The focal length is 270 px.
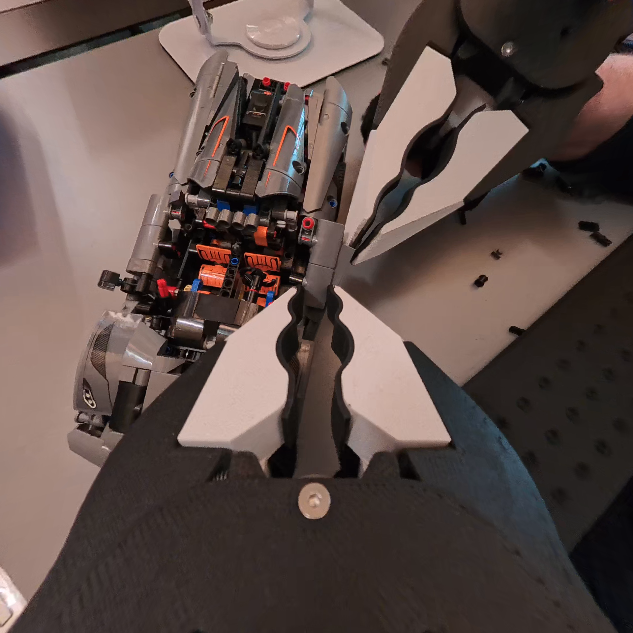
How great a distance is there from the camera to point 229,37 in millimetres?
300

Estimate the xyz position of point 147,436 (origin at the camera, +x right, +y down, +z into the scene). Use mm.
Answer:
(-41, 29, 64)

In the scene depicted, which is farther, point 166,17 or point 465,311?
point 166,17

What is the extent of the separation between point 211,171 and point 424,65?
121 millimetres

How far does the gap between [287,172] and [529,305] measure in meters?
0.216

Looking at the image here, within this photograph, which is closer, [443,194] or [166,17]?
[443,194]

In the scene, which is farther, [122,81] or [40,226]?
[122,81]

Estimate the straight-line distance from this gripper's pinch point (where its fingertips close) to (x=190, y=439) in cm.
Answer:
10.3

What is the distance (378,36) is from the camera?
31.9 centimetres

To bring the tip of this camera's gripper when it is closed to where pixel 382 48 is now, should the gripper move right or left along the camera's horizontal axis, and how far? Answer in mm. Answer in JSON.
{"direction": "right", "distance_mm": 78}

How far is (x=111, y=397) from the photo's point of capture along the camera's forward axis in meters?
0.135

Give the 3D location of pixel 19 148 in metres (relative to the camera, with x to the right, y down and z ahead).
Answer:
(-0.273, -0.155, 0.245)

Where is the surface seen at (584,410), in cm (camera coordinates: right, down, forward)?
(17.4, 6.1, 17.2)

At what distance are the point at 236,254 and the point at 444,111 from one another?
133mm

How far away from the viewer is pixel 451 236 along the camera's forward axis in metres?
0.237

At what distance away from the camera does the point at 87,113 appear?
262 millimetres

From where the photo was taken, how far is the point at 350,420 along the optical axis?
69mm

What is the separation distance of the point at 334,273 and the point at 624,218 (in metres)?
0.307

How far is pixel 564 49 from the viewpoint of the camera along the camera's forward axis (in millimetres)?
115

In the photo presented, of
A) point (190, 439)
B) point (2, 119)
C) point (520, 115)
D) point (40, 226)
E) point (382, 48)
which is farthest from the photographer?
point (382, 48)

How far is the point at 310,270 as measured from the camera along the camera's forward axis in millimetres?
150

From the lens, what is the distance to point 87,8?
316mm

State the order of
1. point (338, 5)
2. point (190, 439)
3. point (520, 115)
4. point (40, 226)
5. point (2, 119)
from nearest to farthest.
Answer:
point (190, 439)
point (520, 115)
point (40, 226)
point (2, 119)
point (338, 5)

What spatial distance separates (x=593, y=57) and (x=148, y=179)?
0.300 meters

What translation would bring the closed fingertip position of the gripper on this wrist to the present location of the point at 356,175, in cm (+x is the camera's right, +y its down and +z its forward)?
(3.8, -12.0, 10.2)

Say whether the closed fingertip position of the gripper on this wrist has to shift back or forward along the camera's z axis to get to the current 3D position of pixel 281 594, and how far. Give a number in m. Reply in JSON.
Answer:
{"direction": "back", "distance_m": 0.113}

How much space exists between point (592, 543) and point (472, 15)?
0.321m
